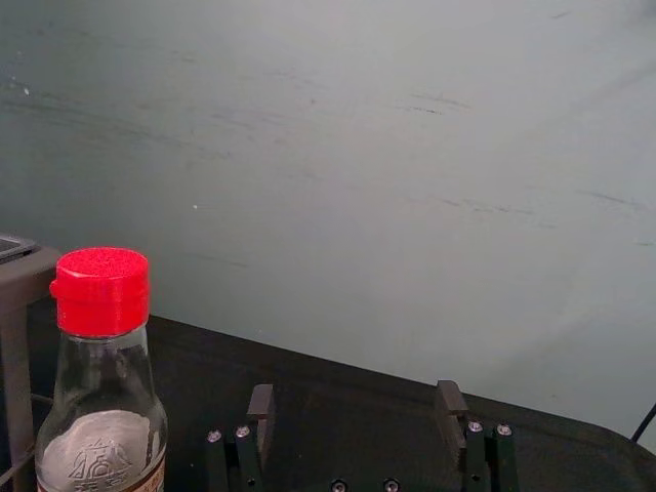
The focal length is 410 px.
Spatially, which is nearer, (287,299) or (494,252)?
(494,252)

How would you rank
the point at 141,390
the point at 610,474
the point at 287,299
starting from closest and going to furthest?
1. the point at 141,390
2. the point at 610,474
3. the point at 287,299

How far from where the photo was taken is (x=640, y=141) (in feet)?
1.89

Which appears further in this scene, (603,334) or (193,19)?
(603,334)

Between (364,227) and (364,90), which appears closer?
(364,90)

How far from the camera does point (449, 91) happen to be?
1.950 ft

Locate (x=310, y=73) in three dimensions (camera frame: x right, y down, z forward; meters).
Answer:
(-0.026, -0.266, 0.615)

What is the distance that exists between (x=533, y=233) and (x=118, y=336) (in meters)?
0.64

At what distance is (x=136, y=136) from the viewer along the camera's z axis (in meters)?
0.69

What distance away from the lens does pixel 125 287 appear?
14.0 cm

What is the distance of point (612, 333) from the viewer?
2.222 ft

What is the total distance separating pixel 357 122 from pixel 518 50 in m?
0.25

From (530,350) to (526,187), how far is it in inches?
11.62

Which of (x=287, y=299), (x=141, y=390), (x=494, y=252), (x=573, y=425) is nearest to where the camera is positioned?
(x=141, y=390)

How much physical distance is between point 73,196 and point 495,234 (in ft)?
2.47

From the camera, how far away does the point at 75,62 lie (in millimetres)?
660

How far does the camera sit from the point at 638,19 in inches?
21.14

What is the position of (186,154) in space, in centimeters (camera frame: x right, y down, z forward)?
(-24.0, -15.8, 68.5)

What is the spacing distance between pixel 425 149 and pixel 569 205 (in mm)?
238

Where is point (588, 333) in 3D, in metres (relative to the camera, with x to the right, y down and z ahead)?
(0.448, 0.148, 0.685)

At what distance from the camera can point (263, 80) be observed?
628mm

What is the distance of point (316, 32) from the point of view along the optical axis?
0.60m

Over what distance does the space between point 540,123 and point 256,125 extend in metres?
0.43
